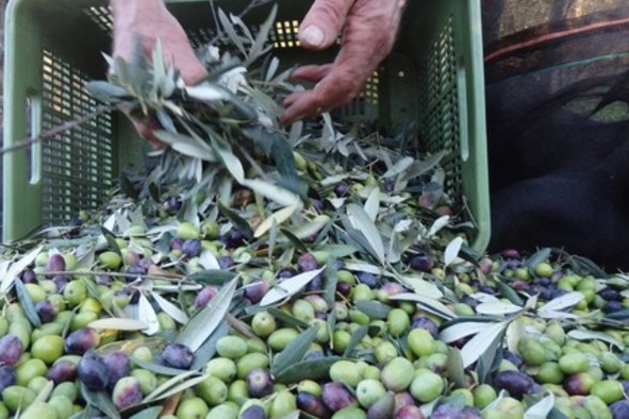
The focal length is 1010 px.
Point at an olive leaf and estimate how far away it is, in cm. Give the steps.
Position in the image: (208, 318)
Endpoints: (185, 344), (238, 279)
Span in the image = √((238 − 185)² + (344 − 279)²) = 84 px
True span ≈ 5.7 cm
Depth = focal length × true span ÷ span in the image = 1010 × 5.7 ÷ 84 = 68.5 cm
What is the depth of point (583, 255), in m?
0.958
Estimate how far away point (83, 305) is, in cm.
70.2
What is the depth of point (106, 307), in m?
0.707
